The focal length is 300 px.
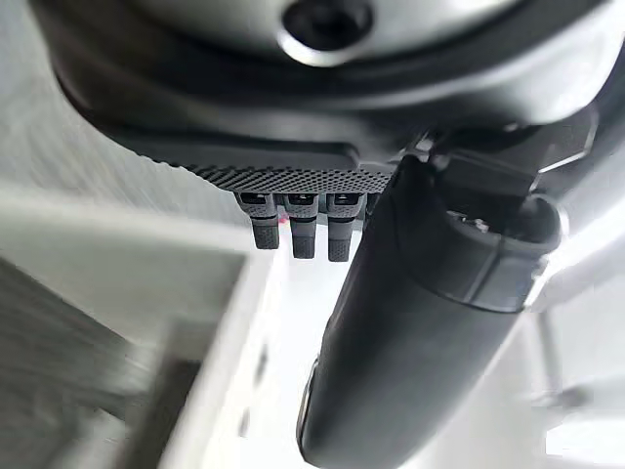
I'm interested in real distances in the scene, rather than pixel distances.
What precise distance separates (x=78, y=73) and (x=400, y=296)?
0.247 ft

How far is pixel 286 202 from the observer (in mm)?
155

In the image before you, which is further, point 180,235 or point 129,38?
point 180,235

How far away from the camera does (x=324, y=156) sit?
6.6cm

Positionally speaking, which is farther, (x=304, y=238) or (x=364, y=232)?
(x=304, y=238)

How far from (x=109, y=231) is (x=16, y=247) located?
286mm

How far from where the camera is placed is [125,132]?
6.3 cm

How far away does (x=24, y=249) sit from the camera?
661 millimetres

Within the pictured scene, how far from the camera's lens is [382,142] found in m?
0.06

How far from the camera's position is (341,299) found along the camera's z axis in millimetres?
80

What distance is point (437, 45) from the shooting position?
0.160ft

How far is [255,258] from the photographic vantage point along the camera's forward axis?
574 millimetres

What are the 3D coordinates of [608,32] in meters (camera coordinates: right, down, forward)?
(0.042, -0.032, 0.043)

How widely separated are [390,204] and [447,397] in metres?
0.05

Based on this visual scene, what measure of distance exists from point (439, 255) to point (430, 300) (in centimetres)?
1.0

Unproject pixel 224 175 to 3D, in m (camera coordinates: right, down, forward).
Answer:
(-0.033, -0.022, 0.094)

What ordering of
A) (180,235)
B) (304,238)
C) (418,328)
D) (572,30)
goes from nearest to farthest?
(572,30) < (418,328) < (304,238) < (180,235)

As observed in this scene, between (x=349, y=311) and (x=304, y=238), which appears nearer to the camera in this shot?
(x=349, y=311)

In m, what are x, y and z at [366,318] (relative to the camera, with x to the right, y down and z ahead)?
(0.010, 0.018, 0.072)

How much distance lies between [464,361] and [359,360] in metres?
0.03

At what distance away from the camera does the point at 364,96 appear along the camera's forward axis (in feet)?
0.18

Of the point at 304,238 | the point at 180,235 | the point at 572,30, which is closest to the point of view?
the point at 572,30
